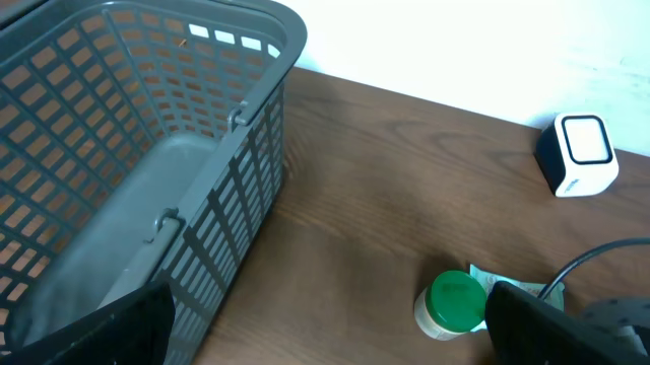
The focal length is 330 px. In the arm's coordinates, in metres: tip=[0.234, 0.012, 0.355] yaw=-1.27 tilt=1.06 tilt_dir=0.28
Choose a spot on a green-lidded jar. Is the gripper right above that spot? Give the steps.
Green-lidded jar: pixel (450, 303)
Where the gripper would land: below the picture
Error right in the picture ≈ 0.152 m
Error up in the picture ≈ 0.072 m
Picture right, in the arm's axes = (cos(yaw), sin(yaw)) = (cos(-1.27), sin(-1.27)) = (0.296, -0.955)
Picture up, in the arm's axes = (-sin(yaw), cos(yaw)) = (0.955, 0.296)
Move = error right × picture right + error up × picture up = 0.152 × (0.296, -0.955) + 0.072 × (0.955, 0.296) = (0.114, -0.124) m
New position = tip + move = (0.234, 0.012) + (0.114, -0.124) = (0.348, -0.112) m
Distance to move = √(0.114² + (-0.124)²) = 0.168 m
Lined up (within 0.02 m)? 0.168 ≥ 0.02, so no
